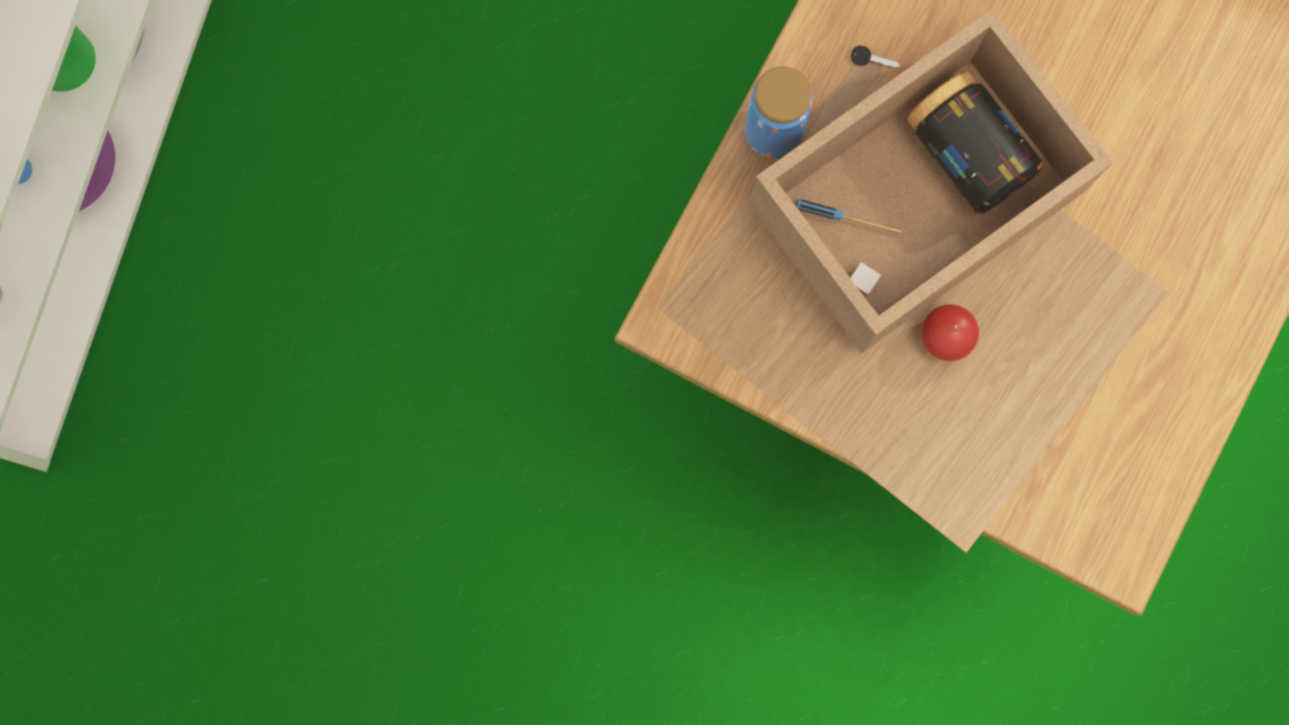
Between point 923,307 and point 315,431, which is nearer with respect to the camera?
point 923,307

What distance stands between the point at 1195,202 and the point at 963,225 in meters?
0.251

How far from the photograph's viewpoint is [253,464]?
275.3 centimetres

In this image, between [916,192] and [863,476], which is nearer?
[916,192]

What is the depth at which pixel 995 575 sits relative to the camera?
2.729 meters

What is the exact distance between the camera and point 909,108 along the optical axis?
6.613 ft

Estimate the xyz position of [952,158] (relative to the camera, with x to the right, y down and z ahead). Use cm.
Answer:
(31.9, -21.1, 193.7)

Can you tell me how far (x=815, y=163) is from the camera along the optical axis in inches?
76.95

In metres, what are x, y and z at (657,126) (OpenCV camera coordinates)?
(0.020, -0.358, 2.832)

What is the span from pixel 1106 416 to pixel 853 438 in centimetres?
26.8

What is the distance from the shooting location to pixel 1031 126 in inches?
78.09

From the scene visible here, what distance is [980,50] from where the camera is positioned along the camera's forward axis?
77.77 inches

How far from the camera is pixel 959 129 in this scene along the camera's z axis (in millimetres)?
1925

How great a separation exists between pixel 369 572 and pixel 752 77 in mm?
938

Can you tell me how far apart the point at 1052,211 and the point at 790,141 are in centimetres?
28.2

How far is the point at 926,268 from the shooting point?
198.9 cm
